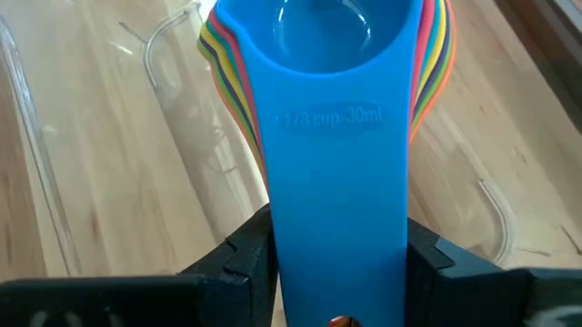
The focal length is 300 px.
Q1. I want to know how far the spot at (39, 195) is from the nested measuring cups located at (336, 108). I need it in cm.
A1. 23.0 cm.

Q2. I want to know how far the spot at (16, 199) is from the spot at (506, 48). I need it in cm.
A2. 32.4 cm.

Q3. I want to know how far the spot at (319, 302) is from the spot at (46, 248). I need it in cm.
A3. 20.6 cm.

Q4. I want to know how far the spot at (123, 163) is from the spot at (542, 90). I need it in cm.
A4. 24.9 cm.

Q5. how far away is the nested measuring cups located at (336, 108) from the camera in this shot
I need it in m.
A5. 0.068 m.

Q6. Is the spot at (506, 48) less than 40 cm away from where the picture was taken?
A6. Yes.

